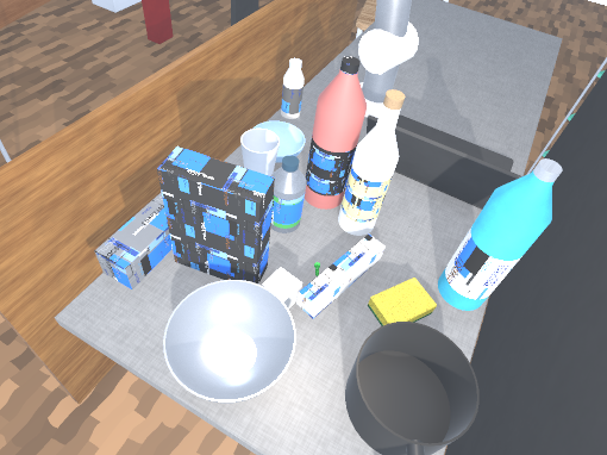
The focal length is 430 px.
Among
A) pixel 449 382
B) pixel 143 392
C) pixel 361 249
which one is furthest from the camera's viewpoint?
pixel 143 392

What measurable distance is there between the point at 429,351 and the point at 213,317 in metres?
0.348

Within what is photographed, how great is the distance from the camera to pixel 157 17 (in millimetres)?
2535

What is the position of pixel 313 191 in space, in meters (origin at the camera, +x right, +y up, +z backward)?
(0.021, 0.074, -0.877)

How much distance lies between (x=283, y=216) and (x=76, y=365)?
31.48 inches

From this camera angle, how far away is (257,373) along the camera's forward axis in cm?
65.8

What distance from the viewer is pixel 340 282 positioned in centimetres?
74.4

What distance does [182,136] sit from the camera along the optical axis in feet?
3.780

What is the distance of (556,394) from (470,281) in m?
0.316

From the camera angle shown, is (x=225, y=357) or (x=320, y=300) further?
(x=320, y=300)

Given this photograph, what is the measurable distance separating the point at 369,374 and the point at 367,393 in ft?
0.100

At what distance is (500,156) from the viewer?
1071 millimetres

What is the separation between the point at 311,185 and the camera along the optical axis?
87.2 centimetres

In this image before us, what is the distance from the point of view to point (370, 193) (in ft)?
2.546

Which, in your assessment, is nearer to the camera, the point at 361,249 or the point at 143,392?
the point at 361,249

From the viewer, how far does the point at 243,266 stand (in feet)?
2.338

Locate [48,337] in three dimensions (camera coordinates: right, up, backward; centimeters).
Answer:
(-60.8, -26.2, -102.4)
